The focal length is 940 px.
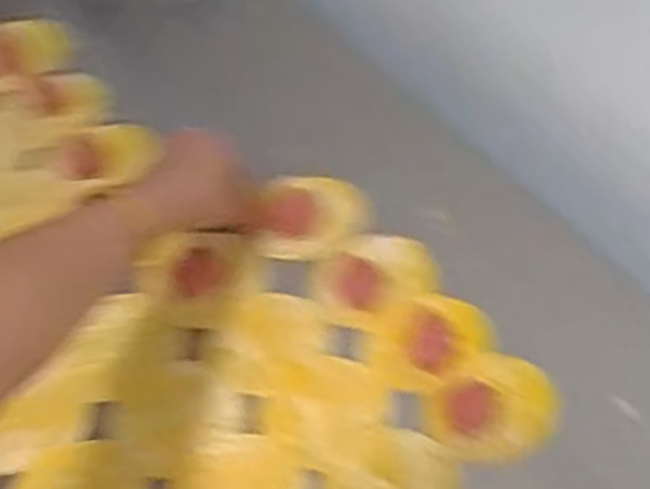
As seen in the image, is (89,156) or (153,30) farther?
(153,30)

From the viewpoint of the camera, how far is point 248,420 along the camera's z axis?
2.068 feet

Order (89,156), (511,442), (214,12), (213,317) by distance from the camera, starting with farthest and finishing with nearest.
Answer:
(214,12) → (89,156) → (213,317) → (511,442)

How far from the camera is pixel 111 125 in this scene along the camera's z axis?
823mm

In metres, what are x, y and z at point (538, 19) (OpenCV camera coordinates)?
(0.240, -0.250, 1.071)

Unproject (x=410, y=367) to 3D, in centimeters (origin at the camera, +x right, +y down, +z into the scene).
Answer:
(5.8, 8.4, 63.6)

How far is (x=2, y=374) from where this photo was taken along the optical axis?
410 millimetres

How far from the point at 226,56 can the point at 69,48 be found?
18.9 cm

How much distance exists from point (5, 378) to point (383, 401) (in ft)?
0.909

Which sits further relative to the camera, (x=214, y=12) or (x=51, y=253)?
(x=214, y=12)

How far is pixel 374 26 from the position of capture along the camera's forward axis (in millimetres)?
1035

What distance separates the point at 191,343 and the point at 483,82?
1.907ft

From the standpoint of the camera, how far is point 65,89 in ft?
2.767

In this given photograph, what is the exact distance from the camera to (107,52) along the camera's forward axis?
104.1 centimetres

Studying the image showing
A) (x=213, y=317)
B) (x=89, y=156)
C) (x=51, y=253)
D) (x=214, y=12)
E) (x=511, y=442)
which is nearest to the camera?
(x=51, y=253)

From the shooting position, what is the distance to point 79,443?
626 mm

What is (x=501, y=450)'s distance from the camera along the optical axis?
595 millimetres

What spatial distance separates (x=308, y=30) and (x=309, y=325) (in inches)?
17.27

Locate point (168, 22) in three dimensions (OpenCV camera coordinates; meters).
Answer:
(-0.153, -0.219, 1.001)

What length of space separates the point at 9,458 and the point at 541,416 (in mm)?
346

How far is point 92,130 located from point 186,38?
0.798ft

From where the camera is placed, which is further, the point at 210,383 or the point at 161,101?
the point at 161,101

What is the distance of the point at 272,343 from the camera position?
26.25 inches
